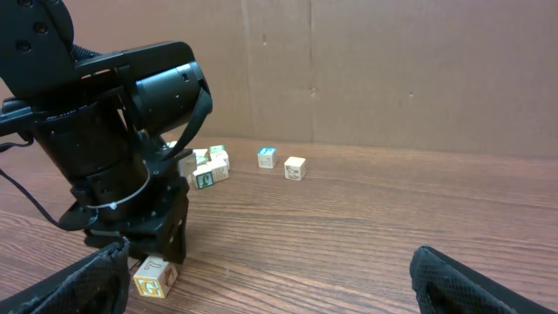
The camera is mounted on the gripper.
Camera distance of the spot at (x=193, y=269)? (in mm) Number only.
334
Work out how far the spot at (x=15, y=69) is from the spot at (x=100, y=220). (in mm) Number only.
132
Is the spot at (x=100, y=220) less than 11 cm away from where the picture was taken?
no
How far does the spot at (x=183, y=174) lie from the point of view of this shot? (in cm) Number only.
32.2
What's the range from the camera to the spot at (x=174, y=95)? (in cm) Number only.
22.0
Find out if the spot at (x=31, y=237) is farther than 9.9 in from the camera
yes
